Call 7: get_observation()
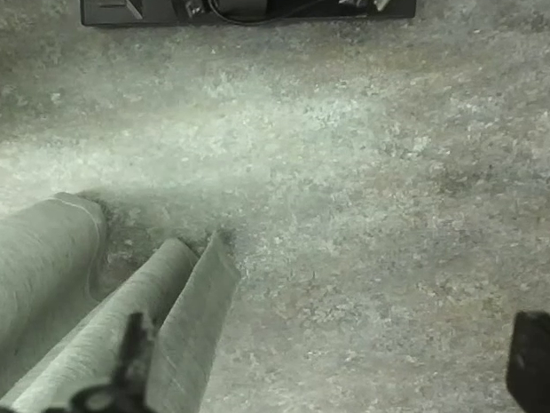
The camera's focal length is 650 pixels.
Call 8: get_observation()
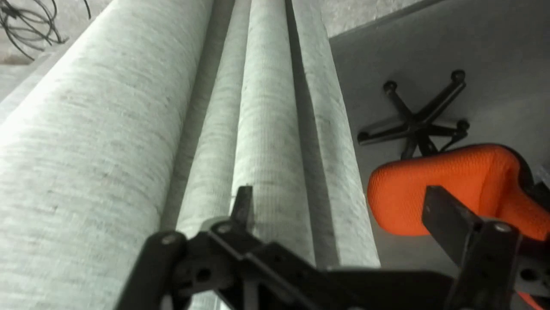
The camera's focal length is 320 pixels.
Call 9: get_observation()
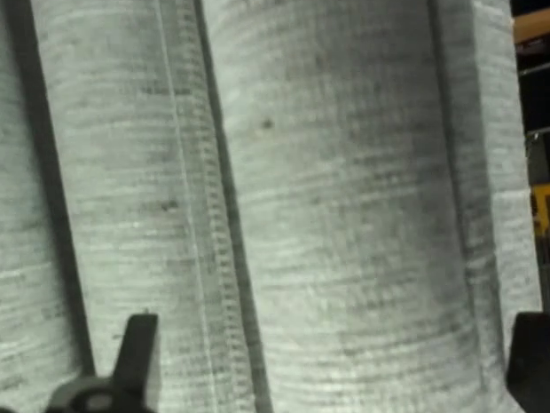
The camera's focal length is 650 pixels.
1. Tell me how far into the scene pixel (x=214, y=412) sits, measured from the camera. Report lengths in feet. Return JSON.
{"estimate_ft": 0.6}
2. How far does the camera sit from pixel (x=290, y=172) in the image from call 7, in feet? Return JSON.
{"estimate_ft": 4.1}
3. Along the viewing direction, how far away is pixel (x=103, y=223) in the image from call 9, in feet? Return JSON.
{"estimate_ft": 0.6}
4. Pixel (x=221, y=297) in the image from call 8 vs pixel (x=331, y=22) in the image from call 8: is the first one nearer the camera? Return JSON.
{"estimate": true}
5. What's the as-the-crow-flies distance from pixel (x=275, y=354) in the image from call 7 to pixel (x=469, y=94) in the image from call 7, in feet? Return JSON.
{"estimate_ft": 2.0}
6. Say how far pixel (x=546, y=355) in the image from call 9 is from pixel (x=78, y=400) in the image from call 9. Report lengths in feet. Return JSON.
{"estimate_ft": 0.3}
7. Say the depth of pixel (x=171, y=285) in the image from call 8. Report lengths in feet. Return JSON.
{"estimate_ft": 0.3}
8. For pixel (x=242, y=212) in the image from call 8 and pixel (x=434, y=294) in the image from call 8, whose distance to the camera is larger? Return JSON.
{"estimate": "pixel (x=242, y=212) in the image from call 8"}
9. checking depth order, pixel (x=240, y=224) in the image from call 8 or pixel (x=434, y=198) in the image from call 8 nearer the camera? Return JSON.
{"estimate": "pixel (x=240, y=224) in the image from call 8"}
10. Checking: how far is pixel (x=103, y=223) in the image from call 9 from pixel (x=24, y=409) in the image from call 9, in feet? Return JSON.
{"estimate_ft": 0.2}
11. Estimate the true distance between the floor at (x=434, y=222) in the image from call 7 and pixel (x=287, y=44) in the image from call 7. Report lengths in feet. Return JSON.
{"estimate_ft": 1.4}
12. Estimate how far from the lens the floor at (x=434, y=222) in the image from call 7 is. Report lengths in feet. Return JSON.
{"estimate_ft": 4.1}
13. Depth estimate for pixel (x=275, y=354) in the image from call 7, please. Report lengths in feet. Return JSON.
{"estimate_ft": 4.2}
